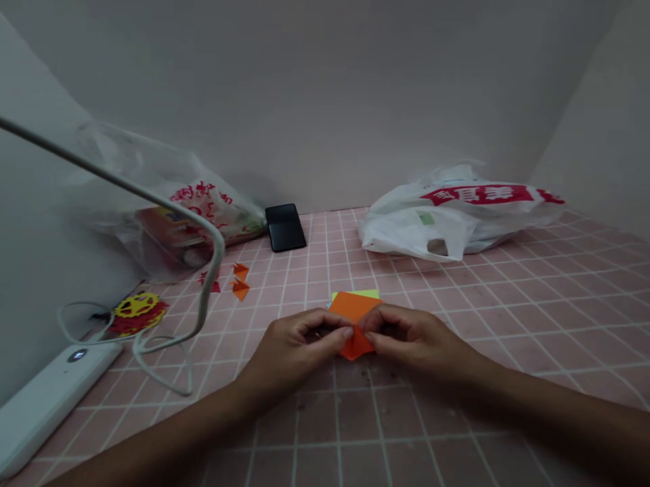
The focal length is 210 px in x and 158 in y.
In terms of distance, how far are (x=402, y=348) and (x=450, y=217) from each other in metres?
0.255

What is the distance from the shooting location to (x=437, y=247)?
36.1cm

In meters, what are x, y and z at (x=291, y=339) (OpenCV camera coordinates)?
(-0.031, 0.117, 0.191)

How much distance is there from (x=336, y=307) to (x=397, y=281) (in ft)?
0.390

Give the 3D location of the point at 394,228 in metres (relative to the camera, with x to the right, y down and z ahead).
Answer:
(0.107, -0.031, 0.319)

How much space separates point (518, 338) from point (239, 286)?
41.6cm

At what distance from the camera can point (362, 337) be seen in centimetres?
21.1

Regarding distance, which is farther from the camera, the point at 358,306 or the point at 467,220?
the point at 467,220

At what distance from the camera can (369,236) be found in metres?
0.318

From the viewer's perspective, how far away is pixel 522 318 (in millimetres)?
255

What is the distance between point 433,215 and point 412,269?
0.126 m

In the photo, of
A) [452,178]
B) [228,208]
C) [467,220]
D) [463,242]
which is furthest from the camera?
[452,178]

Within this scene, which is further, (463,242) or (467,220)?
(467,220)

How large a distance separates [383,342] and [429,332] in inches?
1.74

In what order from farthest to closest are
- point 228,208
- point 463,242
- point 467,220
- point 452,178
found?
point 452,178 → point 228,208 → point 467,220 → point 463,242

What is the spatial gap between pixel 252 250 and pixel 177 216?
0.557 feet

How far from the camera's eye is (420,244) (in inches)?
11.89

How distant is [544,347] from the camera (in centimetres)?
22.3

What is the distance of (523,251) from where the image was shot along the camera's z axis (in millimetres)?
351

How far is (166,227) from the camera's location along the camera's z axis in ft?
1.294

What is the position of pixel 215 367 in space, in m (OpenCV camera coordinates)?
(-0.142, 0.214, 0.275)

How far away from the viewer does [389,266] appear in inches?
14.90
